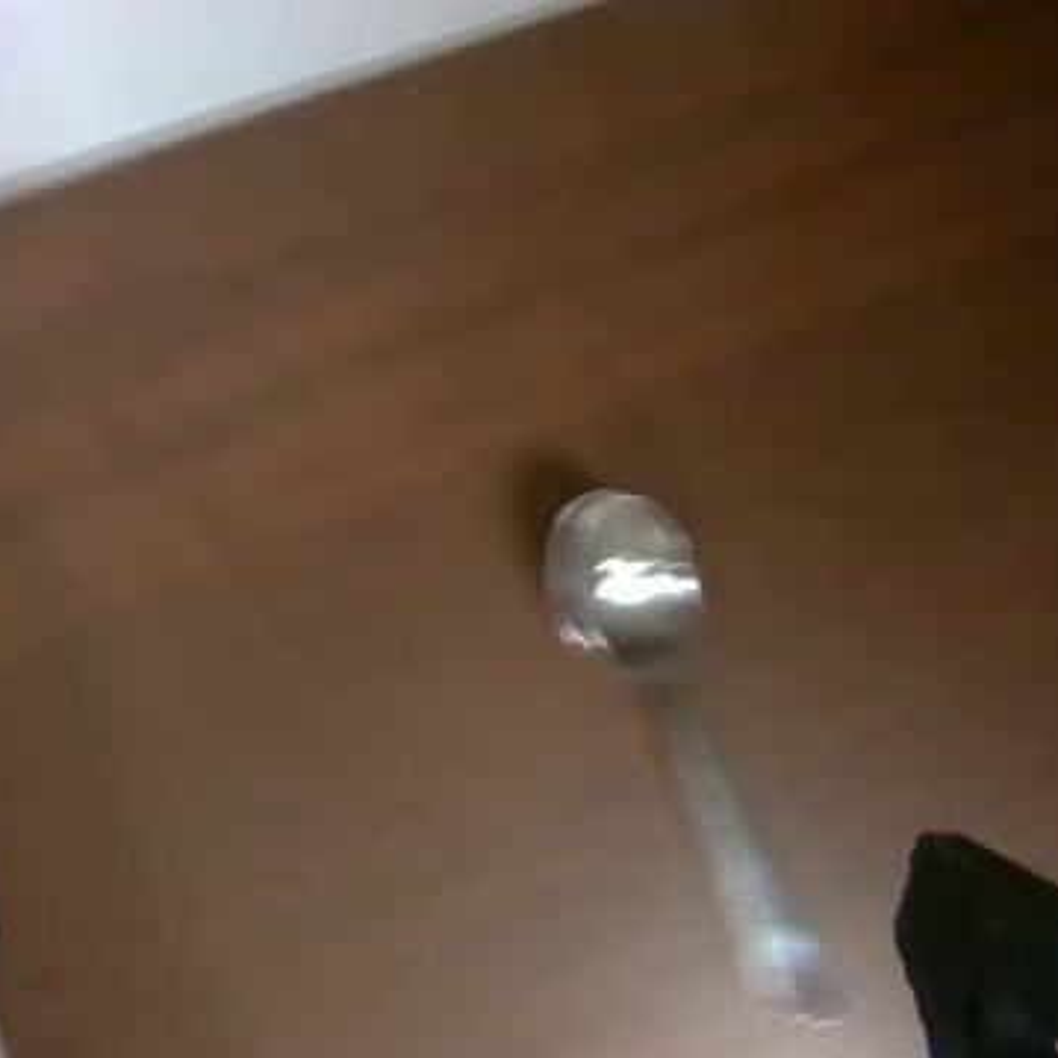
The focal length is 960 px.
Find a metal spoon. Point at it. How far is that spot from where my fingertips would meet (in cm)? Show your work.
Where the fingertips would meet: at (431, 877), depth: about 9.5 cm
Metal spoon: at (623, 570), depth: about 31.5 cm
Forward = object depth - fingertip depth = 31.5 - 9.5 = 22.0 cm
Right of the fingertips: about 6.3 cm
Down from the fingertips: about -2.1 cm
Straight-line distance = sqrt(forward^2 + right^2 + down^2) = sqrt(22.0^2 + 6.3^2 + (-2.1)^2) = 23.0 cm
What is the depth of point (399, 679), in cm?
31.8
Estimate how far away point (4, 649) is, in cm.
30.6
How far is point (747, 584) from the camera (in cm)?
33.7
